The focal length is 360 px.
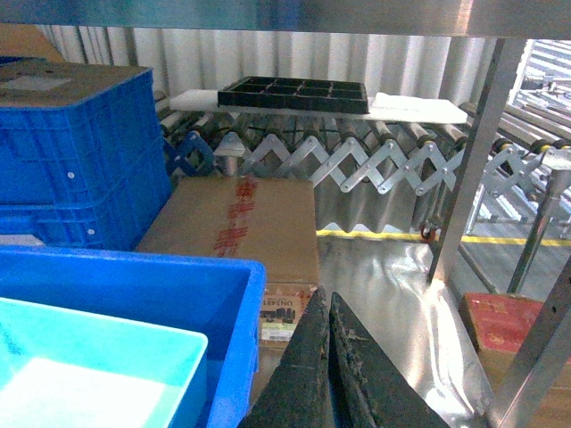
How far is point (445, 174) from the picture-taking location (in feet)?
3.384

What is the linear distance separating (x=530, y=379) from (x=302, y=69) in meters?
1.374

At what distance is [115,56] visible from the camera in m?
1.483

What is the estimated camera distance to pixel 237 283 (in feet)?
1.410

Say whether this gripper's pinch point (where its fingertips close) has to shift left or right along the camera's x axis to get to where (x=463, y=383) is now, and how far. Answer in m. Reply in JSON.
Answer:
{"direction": "right", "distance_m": 0.347}

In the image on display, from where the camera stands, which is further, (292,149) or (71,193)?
(292,149)

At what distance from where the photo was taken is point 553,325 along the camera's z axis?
0.505 m

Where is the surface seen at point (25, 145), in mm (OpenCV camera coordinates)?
(-406, -116, 544)

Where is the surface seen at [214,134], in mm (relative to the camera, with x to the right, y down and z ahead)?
(-231, -266, 1084)

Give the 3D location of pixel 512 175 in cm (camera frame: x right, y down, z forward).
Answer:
(66.6, -14.0, 106.4)

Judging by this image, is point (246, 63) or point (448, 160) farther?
point (246, 63)

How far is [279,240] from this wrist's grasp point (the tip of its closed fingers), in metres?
0.691

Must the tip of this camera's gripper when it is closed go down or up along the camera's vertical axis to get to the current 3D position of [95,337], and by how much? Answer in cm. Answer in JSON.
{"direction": "down", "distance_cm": 12.4}

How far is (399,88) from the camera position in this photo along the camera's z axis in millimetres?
1485

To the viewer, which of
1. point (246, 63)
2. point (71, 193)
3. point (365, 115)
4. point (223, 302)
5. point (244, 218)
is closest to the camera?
point (223, 302)

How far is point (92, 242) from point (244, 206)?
0.370 metres

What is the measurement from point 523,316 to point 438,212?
0.784 m

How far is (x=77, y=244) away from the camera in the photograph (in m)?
0.628

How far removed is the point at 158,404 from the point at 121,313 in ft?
0.408

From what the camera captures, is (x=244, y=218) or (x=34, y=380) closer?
(x=34, y=380)

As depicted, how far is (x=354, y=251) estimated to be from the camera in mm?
1059

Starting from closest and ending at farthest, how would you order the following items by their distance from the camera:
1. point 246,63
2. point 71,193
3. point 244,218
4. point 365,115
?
point 71,193 < point 244,218 < point 365,115 < point 246,63

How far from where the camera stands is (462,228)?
871 mm

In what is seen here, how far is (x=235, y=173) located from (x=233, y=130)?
12.9 centimetres

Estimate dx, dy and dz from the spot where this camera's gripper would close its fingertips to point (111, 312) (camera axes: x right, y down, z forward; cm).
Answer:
(-24.6, 9.8, 36.9)

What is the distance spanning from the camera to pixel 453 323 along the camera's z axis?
33.14 inches

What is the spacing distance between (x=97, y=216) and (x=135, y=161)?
0.194 m
